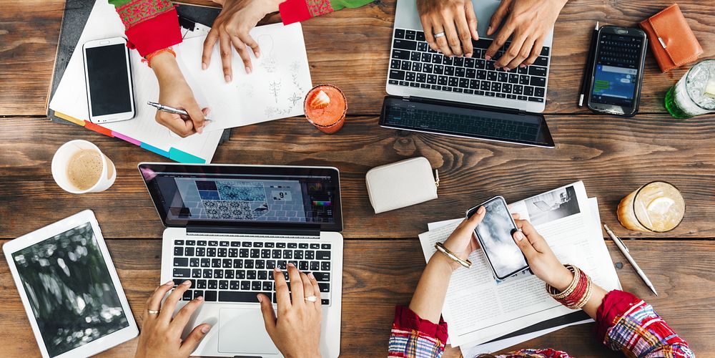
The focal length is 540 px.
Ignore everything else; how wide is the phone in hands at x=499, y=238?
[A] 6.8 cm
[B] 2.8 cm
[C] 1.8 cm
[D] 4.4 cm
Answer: [A]
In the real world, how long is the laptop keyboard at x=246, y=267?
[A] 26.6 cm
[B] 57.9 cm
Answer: [A]
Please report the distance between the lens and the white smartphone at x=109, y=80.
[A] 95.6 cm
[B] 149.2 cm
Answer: [A]
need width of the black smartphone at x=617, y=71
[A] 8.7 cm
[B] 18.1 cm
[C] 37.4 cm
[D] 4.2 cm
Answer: [A]
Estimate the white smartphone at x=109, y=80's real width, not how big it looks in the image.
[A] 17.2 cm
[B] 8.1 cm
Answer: [B]
